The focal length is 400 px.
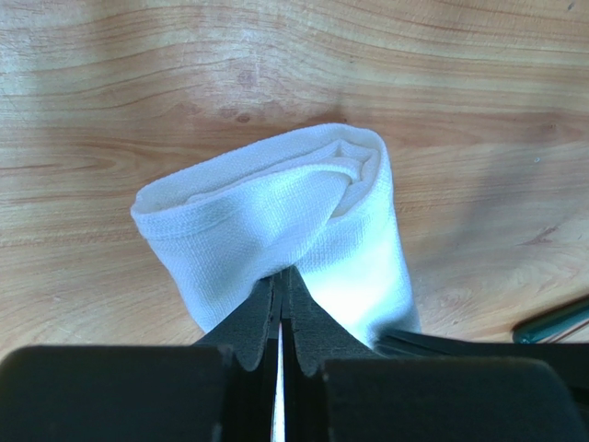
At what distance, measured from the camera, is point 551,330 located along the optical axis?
0.276 metres

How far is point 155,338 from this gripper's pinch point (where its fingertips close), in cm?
5.7

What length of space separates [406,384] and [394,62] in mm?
121

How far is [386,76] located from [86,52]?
0.293ft

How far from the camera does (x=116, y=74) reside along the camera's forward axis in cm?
10.1

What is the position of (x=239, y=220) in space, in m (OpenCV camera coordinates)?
(-0.017, 0.000, 0.124)

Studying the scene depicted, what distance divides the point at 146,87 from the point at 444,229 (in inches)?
5.64

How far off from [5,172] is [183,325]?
0.083 metres

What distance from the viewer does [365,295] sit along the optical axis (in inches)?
6.32

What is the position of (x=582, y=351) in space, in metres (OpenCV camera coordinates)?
(0.094, 0.043, 0.131)

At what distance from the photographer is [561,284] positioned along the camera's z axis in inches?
10.54

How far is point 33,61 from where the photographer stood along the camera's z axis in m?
0.093

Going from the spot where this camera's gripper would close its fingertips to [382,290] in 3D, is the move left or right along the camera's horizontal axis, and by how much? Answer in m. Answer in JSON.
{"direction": "right", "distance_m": 0.041}

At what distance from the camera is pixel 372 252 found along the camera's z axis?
150 millimetres

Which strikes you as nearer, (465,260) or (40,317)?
(40,317)

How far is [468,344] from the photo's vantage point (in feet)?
0.511

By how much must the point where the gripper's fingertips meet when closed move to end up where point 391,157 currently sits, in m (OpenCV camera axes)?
(0.042, -0.044, 0.003)

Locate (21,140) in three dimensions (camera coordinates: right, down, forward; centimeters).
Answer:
(-7.1, -2.1, 10.0)

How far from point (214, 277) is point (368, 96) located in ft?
0.258

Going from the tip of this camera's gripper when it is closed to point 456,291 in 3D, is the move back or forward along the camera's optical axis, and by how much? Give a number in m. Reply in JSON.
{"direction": "forward", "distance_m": 0.072}

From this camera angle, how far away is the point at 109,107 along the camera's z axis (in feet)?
0.343

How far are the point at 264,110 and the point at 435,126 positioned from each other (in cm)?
6.9

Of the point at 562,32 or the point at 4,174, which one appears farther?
the point at 562,32

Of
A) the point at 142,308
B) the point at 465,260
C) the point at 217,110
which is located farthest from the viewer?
the point at 465,260

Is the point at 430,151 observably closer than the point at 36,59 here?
No

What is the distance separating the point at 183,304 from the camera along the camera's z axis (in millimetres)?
151

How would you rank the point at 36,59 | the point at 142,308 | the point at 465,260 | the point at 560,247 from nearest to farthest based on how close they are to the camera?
the point at 36,59, the point at 142,308, the point at 465,260, the point at 560,247
